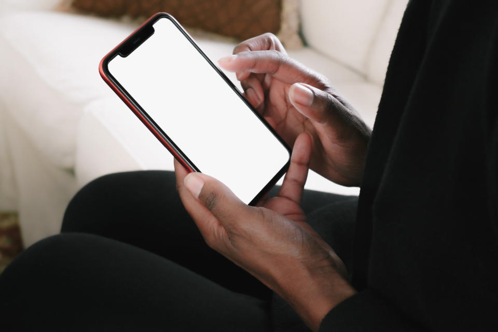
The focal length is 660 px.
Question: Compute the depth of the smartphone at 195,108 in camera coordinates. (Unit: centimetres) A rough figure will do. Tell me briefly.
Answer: The smartphone at 195,108 has a depth from the camera of 45 centimetres.

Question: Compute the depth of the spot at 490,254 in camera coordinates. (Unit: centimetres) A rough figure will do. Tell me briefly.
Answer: The spot at 490,254 has a depth from the camera of 31 centimetres.

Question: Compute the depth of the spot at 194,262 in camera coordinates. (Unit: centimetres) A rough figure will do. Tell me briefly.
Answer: The spot at 194,262 has a depth from the camera of 45 centimetres.

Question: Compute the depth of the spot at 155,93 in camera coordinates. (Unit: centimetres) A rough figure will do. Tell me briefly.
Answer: The spot at 155,93 has a depth from the camera of 44 centimetres.

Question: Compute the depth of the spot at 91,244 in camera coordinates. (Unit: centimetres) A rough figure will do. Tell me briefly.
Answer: The spot at 91,244 has a depth from the camera of 41 centimetres.

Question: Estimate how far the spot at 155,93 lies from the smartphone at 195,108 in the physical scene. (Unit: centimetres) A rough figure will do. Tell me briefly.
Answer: The straight-line distance between the smartphone at 195,108 and the spot at 155,93 is 3 centimetres.

